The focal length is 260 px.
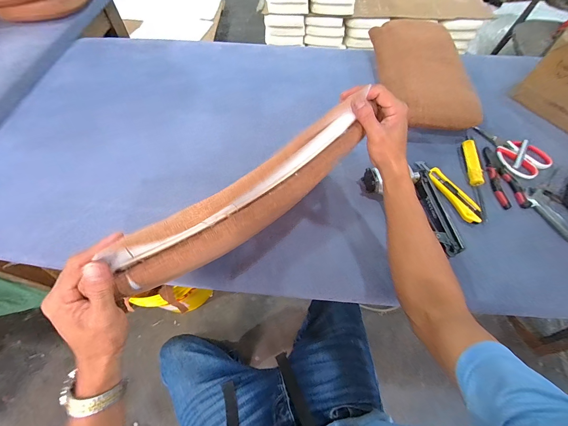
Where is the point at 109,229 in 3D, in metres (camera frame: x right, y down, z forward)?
(-0.333, 0.032, 0.504)

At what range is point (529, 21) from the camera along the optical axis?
1531 millimetres

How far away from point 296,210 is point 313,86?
359 mm

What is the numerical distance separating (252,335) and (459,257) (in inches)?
34.04

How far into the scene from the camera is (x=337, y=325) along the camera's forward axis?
2.097 feet

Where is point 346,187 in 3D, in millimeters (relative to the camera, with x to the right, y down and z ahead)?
(131, -54, 555)

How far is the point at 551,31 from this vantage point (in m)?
1.270

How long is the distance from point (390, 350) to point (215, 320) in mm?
729

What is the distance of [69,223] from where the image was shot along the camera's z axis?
0.509 meters

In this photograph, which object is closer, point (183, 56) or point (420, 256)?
point (420, 256)

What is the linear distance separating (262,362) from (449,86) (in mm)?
1093

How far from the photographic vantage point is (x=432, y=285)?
361 millimetres

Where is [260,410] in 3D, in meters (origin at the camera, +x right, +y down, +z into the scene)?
(-0.048, 0.396, 0.529)

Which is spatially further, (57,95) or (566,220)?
(57,95)

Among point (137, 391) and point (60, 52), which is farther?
point (137, 391)

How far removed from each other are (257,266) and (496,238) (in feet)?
1.469

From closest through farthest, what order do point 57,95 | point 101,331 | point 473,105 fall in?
point 101,331 → point 473,105 → point 57,95

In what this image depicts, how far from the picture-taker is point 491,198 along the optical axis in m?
0.525

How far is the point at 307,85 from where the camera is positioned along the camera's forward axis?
0.677 m

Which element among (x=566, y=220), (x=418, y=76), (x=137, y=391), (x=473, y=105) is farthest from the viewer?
(x=137, y=391)

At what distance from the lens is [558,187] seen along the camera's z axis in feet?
1.687

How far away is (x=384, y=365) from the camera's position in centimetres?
104.6

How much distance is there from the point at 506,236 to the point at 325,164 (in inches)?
15.68
